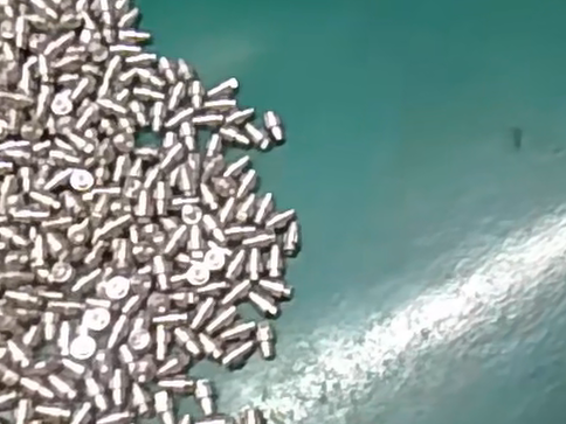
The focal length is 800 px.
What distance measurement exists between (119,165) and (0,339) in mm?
60

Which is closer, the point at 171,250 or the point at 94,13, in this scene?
the point at 171,250

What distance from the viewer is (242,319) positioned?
9.28 inches

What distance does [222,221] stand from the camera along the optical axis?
243 millimetres

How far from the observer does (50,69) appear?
0.27 meters

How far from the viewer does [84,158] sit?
25.5 cm

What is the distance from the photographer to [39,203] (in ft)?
0.82

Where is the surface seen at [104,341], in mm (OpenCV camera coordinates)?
(-49, 36, 236)

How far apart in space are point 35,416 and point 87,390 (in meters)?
0.01

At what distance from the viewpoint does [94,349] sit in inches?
9.28

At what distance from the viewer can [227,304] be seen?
0.24 meters

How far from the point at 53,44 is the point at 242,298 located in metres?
0.11

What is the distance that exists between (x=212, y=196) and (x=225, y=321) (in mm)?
39

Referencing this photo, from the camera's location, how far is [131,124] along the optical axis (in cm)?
26.0

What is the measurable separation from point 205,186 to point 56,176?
0.145ft

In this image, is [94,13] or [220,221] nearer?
[220,221]

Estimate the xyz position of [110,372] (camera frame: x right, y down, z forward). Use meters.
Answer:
(-0.047, 0.044, 0.232)

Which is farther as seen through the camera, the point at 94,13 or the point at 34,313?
the point at 94,13

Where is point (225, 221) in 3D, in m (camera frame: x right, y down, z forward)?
(-0.017, 0.003, 0.244)

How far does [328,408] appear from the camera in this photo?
22.7 cm
